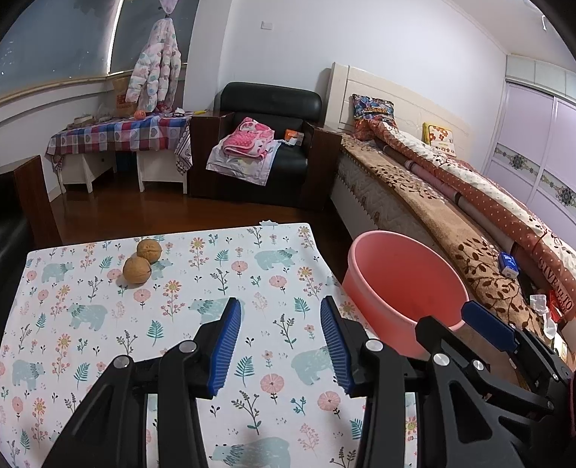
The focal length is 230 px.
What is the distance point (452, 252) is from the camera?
0.497 meters

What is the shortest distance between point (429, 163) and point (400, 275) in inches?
31.08

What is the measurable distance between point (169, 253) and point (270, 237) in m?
0.160

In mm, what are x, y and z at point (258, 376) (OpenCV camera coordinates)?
(-28, 138, 192)

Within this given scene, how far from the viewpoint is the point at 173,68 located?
123.9 centimetres

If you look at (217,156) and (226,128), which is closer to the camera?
(217,156)

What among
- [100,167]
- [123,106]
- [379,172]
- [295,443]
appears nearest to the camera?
[295,443]

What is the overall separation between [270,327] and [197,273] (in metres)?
0.122

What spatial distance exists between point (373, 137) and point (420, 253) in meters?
1.384

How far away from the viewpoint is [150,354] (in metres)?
0.180

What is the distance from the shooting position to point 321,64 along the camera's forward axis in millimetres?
1587

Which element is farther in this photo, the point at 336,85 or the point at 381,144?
the point at 336,85

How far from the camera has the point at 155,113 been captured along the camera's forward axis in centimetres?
128.5

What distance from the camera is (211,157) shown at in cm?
125.2

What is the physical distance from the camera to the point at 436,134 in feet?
5.640

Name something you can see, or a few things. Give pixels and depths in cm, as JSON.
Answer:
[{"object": "pink bucket", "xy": [400, 280], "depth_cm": 42.2}, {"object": "checkered side table", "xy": [119, 133], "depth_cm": 110.4}, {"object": "floral tablecloth", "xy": [97, 310], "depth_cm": 19.6}]

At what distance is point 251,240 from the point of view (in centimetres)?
35.8

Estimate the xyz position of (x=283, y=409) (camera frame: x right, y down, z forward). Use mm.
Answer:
(-3, 159, 166)
